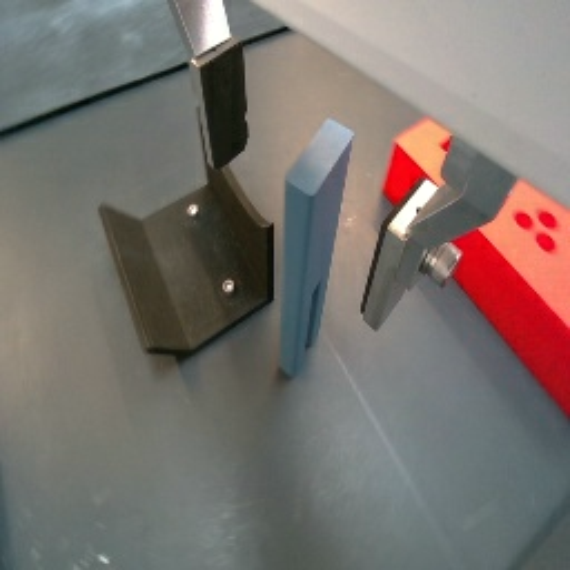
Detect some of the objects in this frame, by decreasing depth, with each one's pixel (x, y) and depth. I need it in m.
1. black metal bracket: [199, 266]; 0.308 m
2. red block: [515, 268]; 0.260 m
3. blue rectangular block: [315, 185]; 0.152 m

